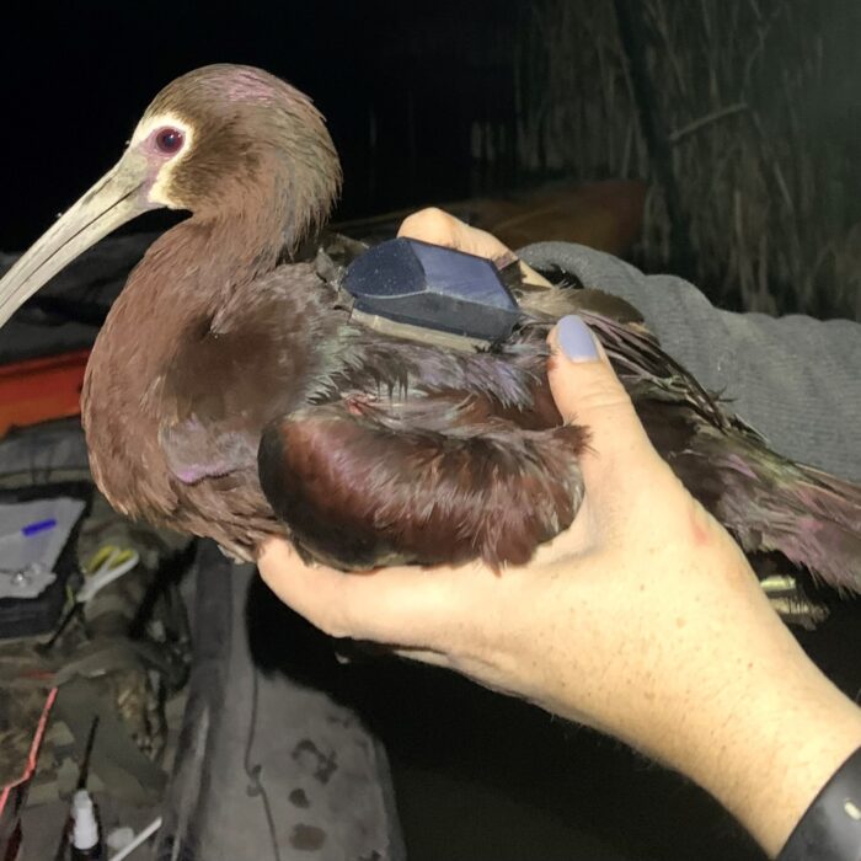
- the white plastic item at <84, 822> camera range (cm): 113
